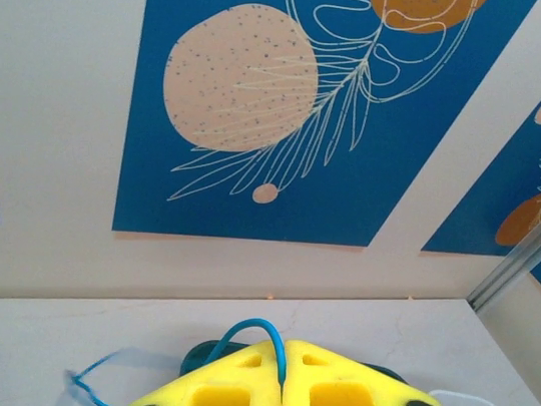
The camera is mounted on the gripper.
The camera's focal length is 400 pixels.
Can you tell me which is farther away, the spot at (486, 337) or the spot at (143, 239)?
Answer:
spot at (486, 337)
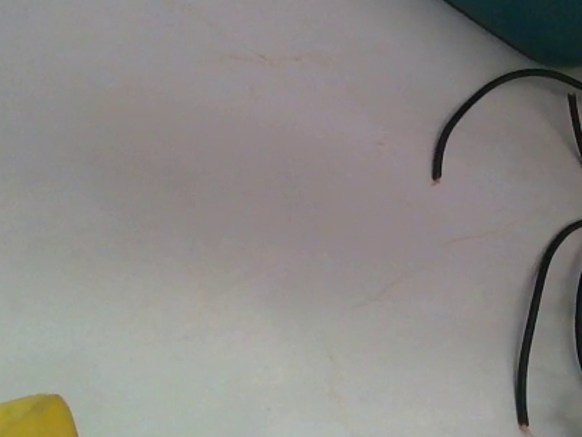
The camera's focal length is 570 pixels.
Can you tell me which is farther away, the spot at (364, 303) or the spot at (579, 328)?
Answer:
spot at (579, 328)
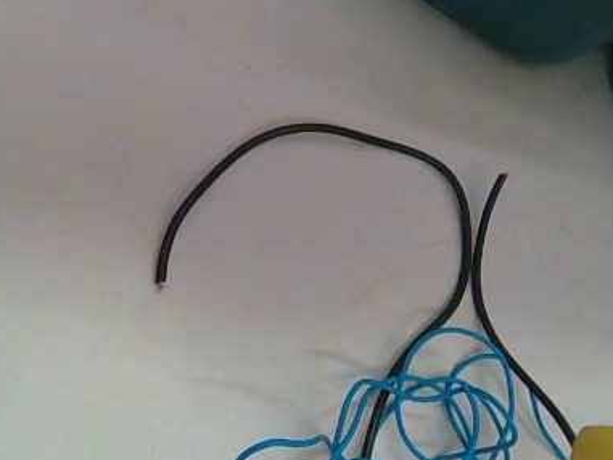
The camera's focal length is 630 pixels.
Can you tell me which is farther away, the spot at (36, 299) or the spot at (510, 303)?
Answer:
spot at (510, 303)
